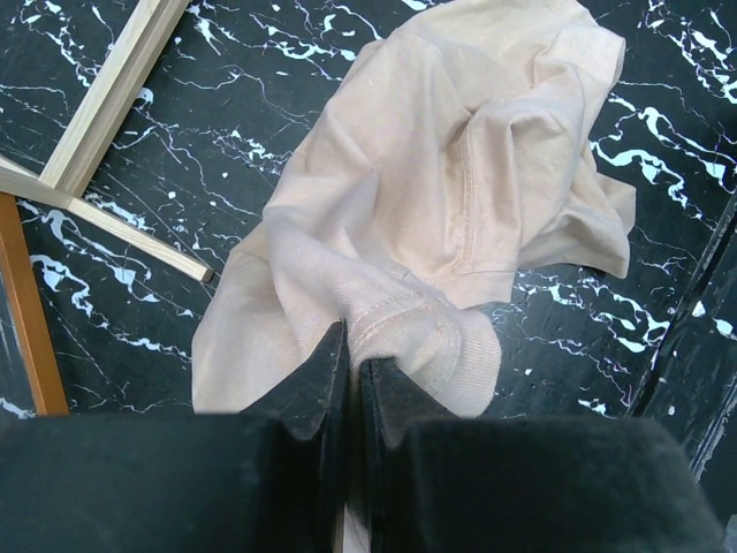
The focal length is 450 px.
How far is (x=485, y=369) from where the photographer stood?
15.0cm

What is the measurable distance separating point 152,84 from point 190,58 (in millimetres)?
40

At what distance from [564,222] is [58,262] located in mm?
418

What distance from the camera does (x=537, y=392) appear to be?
39.8 centimetres

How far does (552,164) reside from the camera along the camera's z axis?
32.3cm

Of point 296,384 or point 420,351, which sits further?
point 420,351

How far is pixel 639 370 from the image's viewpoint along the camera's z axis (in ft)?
1.32

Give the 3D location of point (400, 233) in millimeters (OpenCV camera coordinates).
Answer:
(28, -33, 320)

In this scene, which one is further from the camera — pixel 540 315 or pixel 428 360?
pixel 540 315

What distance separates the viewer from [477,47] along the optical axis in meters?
0.38

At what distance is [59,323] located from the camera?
0.38 meters

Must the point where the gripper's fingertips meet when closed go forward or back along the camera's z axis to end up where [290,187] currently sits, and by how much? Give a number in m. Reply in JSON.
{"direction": "forward", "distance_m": 0.156}

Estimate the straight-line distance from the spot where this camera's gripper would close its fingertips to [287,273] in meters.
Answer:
0.04

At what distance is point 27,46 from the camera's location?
0.39 m

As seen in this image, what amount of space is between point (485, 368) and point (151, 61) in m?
0.38

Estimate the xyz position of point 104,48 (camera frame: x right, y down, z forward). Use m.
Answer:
(-0.224, -0.201, 0.390)

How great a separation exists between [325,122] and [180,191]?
147mm

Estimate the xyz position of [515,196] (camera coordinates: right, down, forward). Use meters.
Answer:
(0.108, -0.058, 0.314)

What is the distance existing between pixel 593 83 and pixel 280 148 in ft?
0.87

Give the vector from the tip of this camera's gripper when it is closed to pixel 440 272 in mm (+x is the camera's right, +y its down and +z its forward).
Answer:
(57, -24, 164)

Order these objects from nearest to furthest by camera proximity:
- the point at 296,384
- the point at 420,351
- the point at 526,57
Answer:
the point at 296,384, the point at 420,351, the point at 526,57

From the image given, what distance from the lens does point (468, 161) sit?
0.33 m

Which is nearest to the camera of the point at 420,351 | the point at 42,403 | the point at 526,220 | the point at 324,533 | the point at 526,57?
the point at 324,533

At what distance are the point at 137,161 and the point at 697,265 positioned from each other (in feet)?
1.67

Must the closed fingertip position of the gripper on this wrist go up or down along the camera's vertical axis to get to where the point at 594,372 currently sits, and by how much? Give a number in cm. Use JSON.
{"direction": "down", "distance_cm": 6.4}

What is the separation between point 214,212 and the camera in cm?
39.1

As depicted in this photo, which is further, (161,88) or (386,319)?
(161,88)
